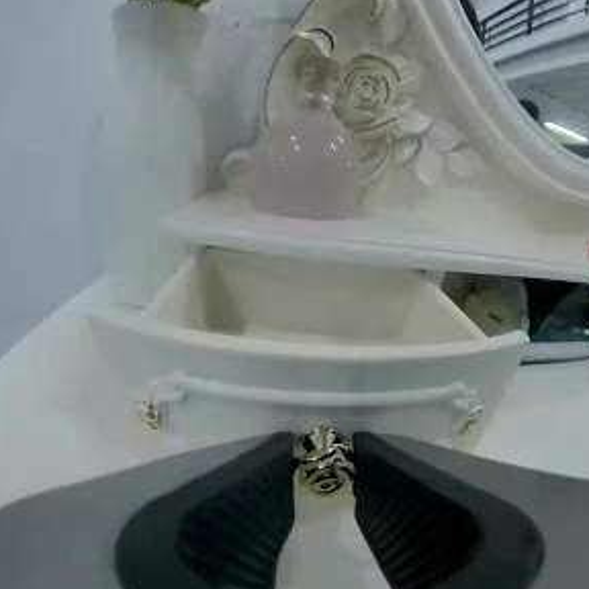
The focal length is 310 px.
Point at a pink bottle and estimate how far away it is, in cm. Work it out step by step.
Position in the image: (305, 156)
Edge pixels: (260, 136), (348, 136)
Size in pixels = 348 − 260 = 88 px
Real size ≈ 5.9 cm
Depth = focal length × real size / size in pixels = 310 × 5.9 / 88 = 20.8 cm
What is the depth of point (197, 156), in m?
0.230
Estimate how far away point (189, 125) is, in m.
0.214
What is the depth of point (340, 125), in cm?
19.6
